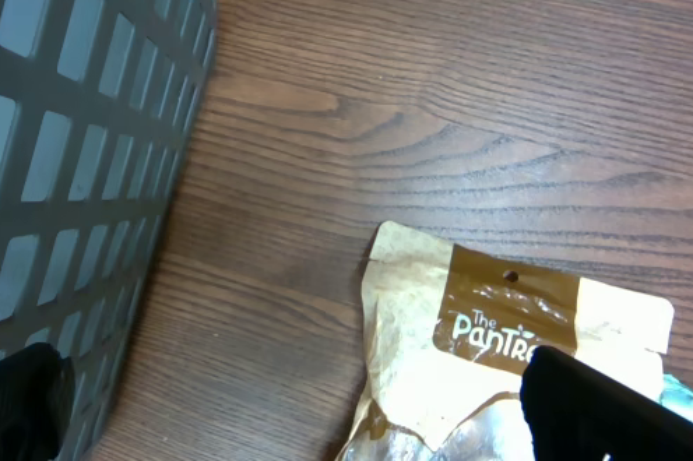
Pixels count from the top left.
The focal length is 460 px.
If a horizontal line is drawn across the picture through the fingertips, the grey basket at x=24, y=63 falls above it.
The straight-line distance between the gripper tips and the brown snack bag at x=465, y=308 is 18 cm.
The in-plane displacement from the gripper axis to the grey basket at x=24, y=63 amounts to 7 cm left and 6 cm up.
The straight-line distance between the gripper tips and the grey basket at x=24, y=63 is 10 cm.
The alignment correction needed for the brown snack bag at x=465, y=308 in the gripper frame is 10 cm right and 8 cm down.
